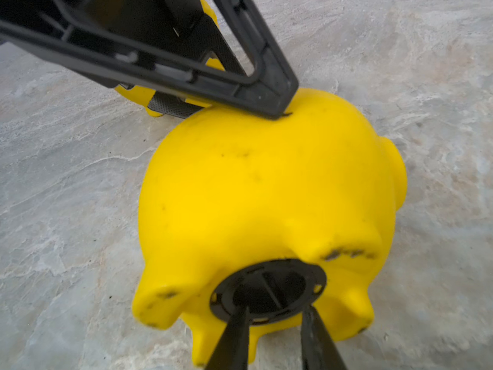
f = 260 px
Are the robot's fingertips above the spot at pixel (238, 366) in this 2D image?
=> Yes.
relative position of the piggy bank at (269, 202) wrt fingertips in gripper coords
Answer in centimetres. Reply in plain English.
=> Travel 0 centimeters to the left, 5 centimeters up and 0 centimeters forward.
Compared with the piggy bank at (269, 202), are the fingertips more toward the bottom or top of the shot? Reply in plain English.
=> The fingertips are nearer the bottom of the shot than the piggy bank at (269, 202).
